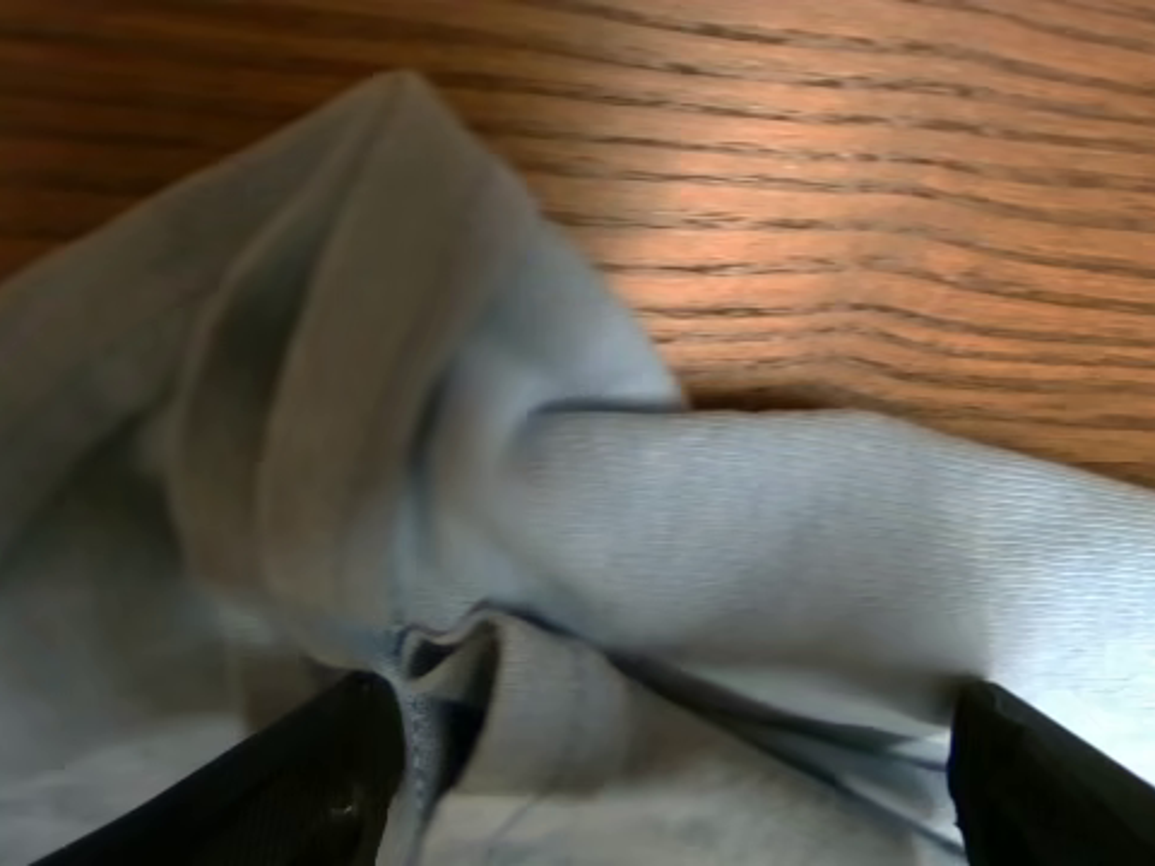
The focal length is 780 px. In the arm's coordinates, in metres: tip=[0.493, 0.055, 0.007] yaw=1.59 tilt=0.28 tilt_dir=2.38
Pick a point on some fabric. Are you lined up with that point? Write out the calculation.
Fabric: pixel (309, 436)
Spot straight below the gripper: (662, 671)
Gap right in the picture: about -0.040 m
Gap up in the picture: about 0.034 m
Picture right, in the arm's axes = (cos(yaw), sin(yaw)) = (cos(1.59), sin(1.59)) = (-0.019, 1.000)
Picture up, in the arm's axes = (-sin(yaw), cos(yaw)) = (-1.000, -0.019)
Move = gap right * picture right + gap up * picture up = -0.040 * (-0.019, 1.000) + 0.034 * (-1.000, -0.019) = (-0.033, -0.041) m
New position = tip + move = (0.493, 0.055) + (-0.033, -0.041) = (0.460, 0.014) m
Distance to move = sqrt((-0.033)^2 + (-0.041)^2) = 0.053 m
Lined up (within 0.02 m)? 0.053 >= 0.02, so no
